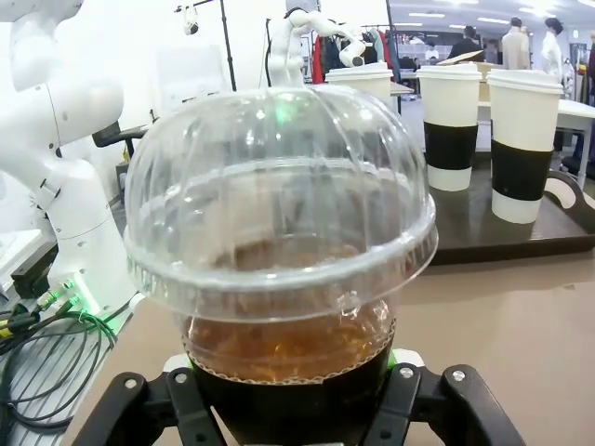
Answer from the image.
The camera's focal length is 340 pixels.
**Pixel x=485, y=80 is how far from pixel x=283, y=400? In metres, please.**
1.604 metres

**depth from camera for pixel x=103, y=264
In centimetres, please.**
48.4 centimetres

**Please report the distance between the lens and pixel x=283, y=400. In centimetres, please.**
8.5 centimetres

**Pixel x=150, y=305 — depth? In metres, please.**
0.297 metres

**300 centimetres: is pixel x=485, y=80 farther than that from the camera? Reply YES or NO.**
NO

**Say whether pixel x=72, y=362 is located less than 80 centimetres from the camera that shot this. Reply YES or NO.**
YES

